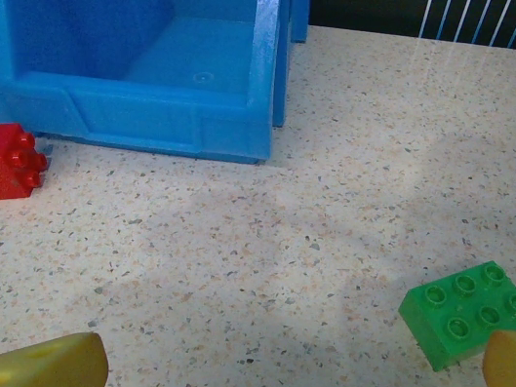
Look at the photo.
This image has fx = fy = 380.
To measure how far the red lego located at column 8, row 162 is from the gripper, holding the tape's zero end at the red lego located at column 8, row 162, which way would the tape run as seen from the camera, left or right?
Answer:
right
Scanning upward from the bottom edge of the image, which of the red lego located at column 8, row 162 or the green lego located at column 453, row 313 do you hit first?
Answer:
the green lego
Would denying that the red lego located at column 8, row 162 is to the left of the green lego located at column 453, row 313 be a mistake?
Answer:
yes
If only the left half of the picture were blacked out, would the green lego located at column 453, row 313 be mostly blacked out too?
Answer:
no
